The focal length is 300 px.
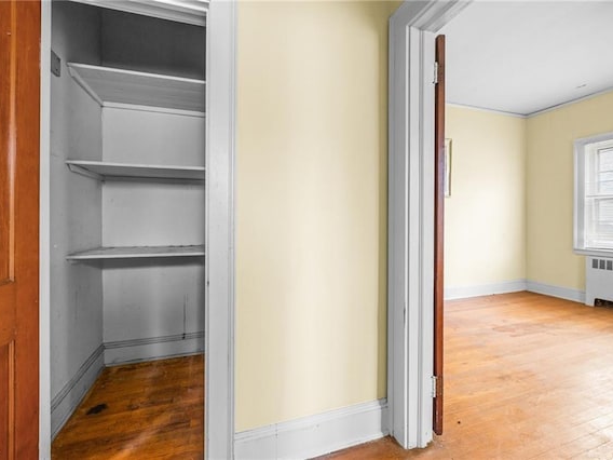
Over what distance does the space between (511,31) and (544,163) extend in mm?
2628

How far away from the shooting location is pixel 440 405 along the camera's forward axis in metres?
1.52

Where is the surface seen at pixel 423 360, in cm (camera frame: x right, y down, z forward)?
(55, 61, 145)

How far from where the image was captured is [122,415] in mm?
1662

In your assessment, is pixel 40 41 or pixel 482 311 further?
pixel 482 311

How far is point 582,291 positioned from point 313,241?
458 centimetres

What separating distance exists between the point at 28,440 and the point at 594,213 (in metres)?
5.74

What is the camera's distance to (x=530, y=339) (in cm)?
287

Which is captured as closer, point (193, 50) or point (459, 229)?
point (193, 50)

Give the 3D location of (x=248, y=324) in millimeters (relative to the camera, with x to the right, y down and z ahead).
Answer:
(-249, 403, 1286)

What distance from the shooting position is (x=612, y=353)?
260cm

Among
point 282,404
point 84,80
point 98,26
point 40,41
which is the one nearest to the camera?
point 40,41

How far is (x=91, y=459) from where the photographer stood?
4.43 feet

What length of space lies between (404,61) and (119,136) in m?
1.96

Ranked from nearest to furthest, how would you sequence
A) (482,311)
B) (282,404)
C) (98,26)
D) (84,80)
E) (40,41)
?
(40,41)
(282,404)
(84,80)
(98,26)
(482,311)

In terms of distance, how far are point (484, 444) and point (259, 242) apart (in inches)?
57.9

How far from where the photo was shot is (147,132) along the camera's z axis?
7.34 feet

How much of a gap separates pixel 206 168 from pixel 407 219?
0.91 m

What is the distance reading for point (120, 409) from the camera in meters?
1.71

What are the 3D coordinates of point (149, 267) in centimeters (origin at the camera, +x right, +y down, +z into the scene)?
(-122, 29, 231)

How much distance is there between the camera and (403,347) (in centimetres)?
144

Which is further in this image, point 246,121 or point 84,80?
point 84,80

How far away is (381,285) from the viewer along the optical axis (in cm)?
154
